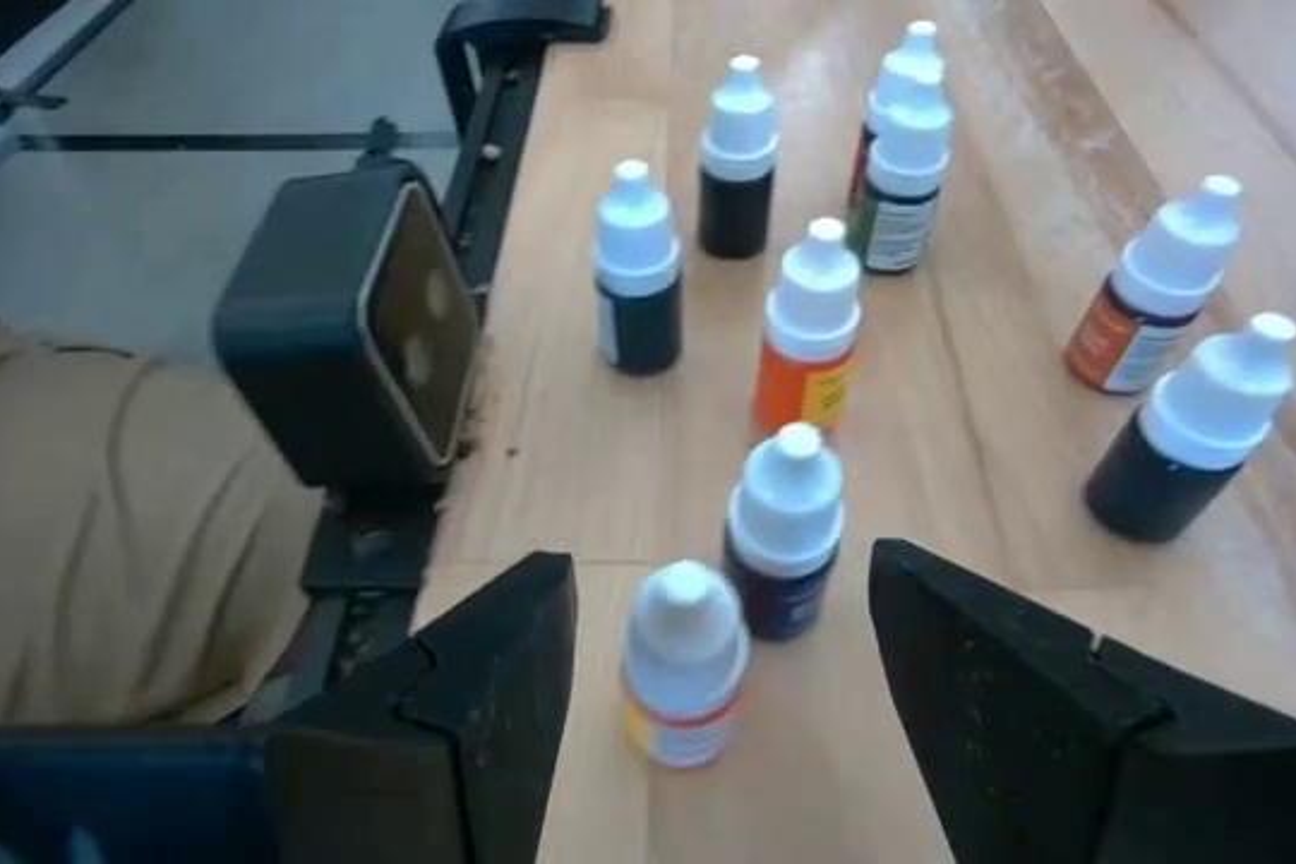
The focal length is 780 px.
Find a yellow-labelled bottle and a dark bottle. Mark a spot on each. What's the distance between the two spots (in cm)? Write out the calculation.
Yellow-labelled bottle: at (685, 666), depth ≈ 10.2 cm
Dark bottle: at (788, 534), depth ≈ 11.5 cm
Difference across the image ≈ 2.2 cm
Depth difference = 11.5 − 10.2 = 1.3 cm
Total distance = √(difference across the image² + depth difference²) = √(2.2² + 1.3²) = 2.6 cm
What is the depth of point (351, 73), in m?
2.017
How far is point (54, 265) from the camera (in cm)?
157.1
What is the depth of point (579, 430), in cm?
17.3
